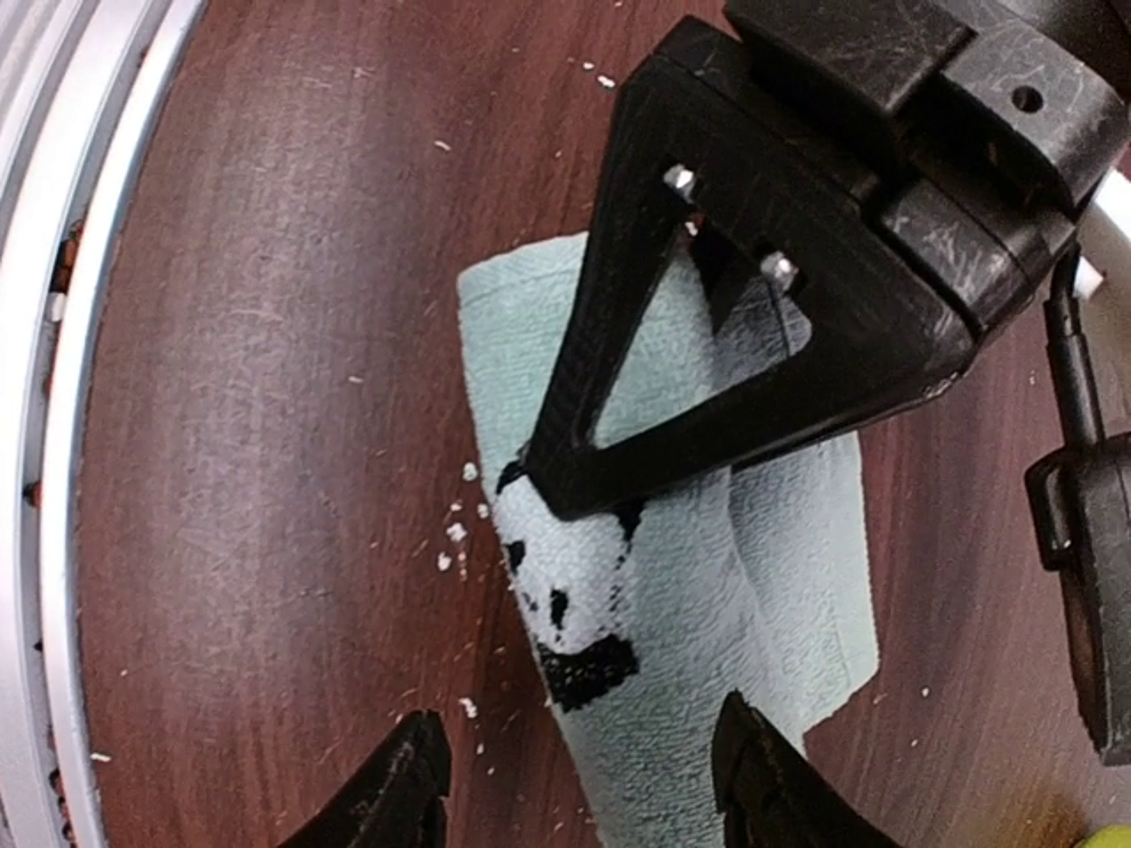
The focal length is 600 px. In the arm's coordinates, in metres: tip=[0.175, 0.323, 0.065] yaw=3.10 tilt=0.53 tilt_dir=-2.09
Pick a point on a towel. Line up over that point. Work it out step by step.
Towel: at (668, 601)
Where the gripper would land: (559, 700)
Offset right in the image ≈ 0.019 m
Offset up in the image ≈ 0.022 m
Image right, in the arm's axes = (cos(yaw), sin(yaw)) = (cos(3.10), sin(3.10)) = (-0.999, 0.042)
Image up, in the arm's axes = (-sin(yaw), cos(yaw)) = (-0.042, -0.999)
Move = offset right × image right + offset up × image up = 0.019 × (-0.999, 0.042) + 0.022 × (-0.042, -0.999) = (-0.020, -0.021) m
Target = tip + move = (0.175, 0.323) + (-0.020, -0.021) = (0.155, 0.302) m
Length of the move = √((-0.020)² + (-0.021)²) = 0.029 m
Lined up already (within 0.02 m)? 0.029 ≥ 0.02, so no
